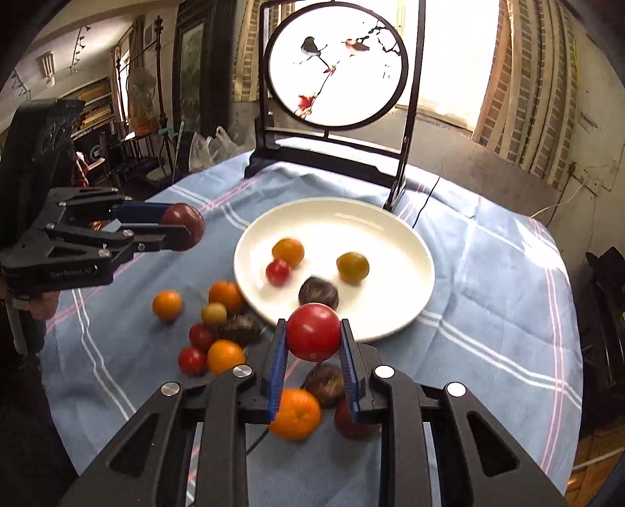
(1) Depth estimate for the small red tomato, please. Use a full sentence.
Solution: The camera is separated from the small red tomato by 10.3 centimeters.
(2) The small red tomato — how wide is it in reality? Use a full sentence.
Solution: Side to side, the width of the small red tomato is about 2.5 centimeters.
